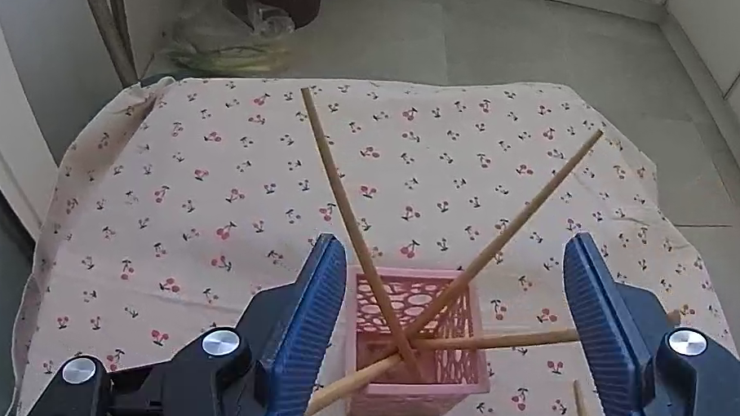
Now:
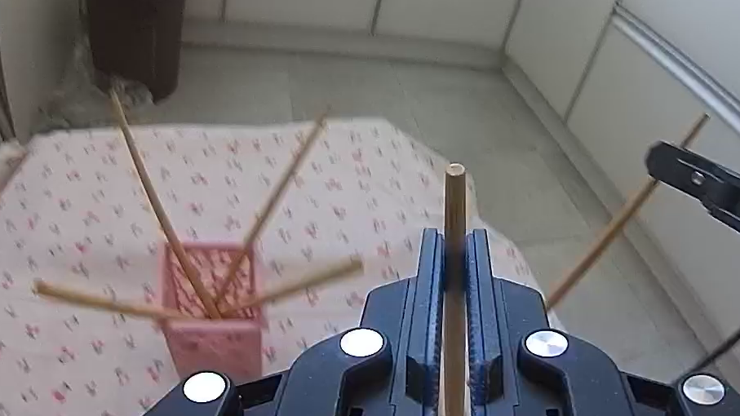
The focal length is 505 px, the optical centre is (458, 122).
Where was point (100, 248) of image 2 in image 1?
[247, 236]
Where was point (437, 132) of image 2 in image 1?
[595, 89]
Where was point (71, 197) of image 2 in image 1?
[209, 166]
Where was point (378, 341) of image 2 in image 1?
moved
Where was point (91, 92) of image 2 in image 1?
[224, 16]
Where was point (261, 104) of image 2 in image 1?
[411, 39]
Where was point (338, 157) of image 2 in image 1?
[528, 135]
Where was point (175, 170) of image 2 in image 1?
[341, 140]
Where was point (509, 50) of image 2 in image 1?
[671, 7]
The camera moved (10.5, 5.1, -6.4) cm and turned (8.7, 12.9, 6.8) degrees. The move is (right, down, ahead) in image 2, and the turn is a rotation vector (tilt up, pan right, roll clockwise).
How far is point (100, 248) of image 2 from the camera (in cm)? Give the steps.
Match in image 1: (247, 236)
Lens distortion: too large to triangulate
Depth ~ 37.6 cm
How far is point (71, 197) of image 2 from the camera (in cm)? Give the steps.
Match in image 1: (209, 166)
Lens distortion: too large to triangulate
Depth ~ 40.8 cm
